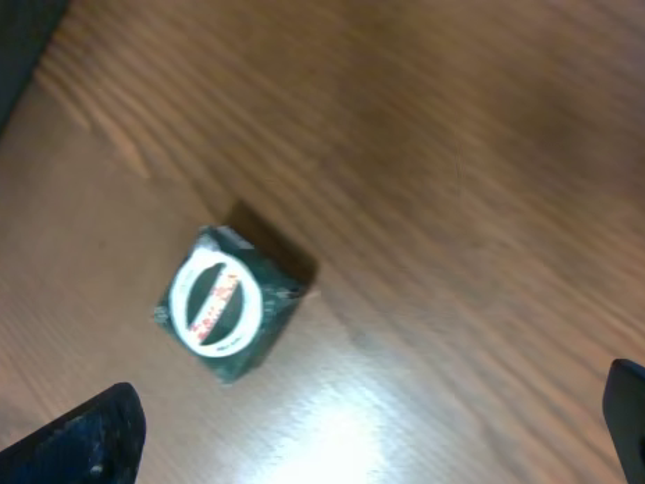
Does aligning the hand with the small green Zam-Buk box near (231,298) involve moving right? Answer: No
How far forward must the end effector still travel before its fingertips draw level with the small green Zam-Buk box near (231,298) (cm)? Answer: 13.1 cm
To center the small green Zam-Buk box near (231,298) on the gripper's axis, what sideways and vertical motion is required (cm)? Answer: 6.9 cm to the left / 5.0 cm down
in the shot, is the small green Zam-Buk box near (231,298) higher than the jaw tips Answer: Yes
